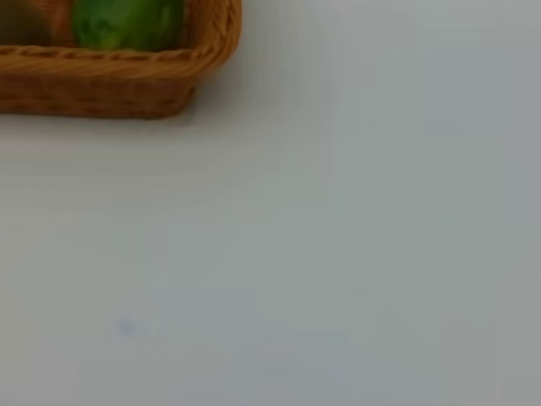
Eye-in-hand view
What distance separates the spot at pixel (x=334, y=354) from the camera (centimeters)? No need to be exact.
=> ~44 cm
Taking 27 cm as the threshold, is the spot at pixel (x=329, y=159) beyond it from the camera? Return a boolean.
=> True
Is distance camera to the spot at pixel (x=137, y=122) smaller than 34 cm? Return a boolean.
=> False
Distance to the spot at pixel (x=376, y=145) exceeds distance to the spot at pixel (x=115, y=270) by how much (centimeters)? No need to be exact.
=> ~8 cm
What depth does the camera see the spot at pixel (x=165, y=273) at (centimeters)? No need to be exact.
=> ~46 cm
Estimate depth: the spot at pixel (x=194, y=129). [centimeters] No need to be exact.
=> ~54 cm
